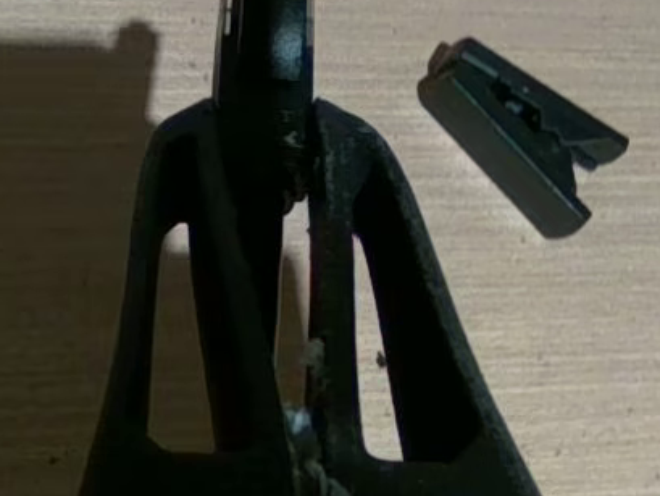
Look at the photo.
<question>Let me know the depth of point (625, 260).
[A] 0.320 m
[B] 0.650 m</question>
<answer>[A] 0.320 m</answer>
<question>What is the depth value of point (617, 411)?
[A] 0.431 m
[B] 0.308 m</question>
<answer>[B] 0.308 m</answer>
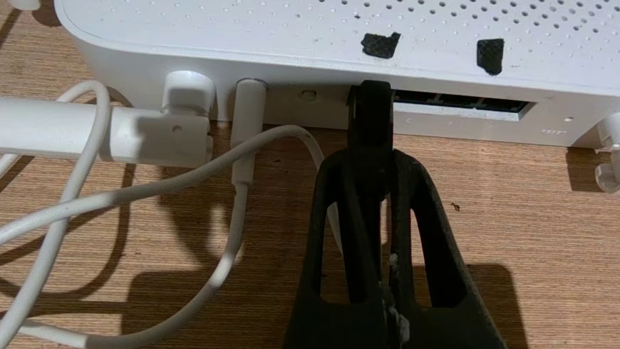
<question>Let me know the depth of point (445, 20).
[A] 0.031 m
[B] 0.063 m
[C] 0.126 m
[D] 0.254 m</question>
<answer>[C] 0.126 m</answer>
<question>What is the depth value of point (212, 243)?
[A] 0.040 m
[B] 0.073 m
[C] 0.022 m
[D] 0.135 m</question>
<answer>[D] 0.135 m</answer>
